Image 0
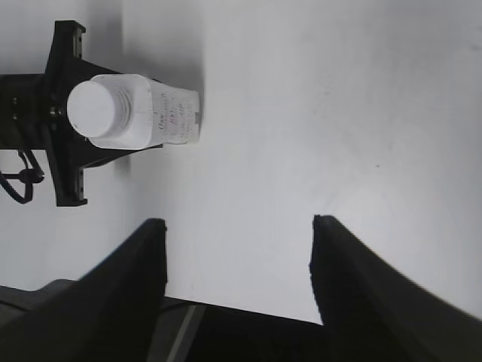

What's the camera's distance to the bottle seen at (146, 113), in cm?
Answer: 29.0 centimeters
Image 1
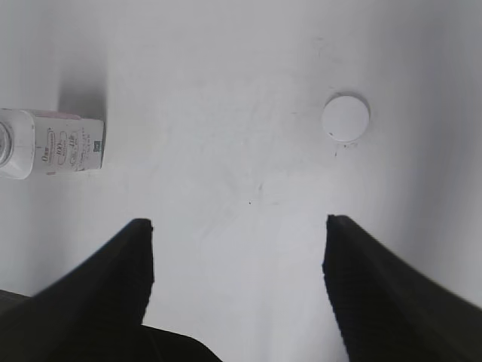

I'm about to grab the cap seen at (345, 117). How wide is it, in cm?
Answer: 4.2 centimeters
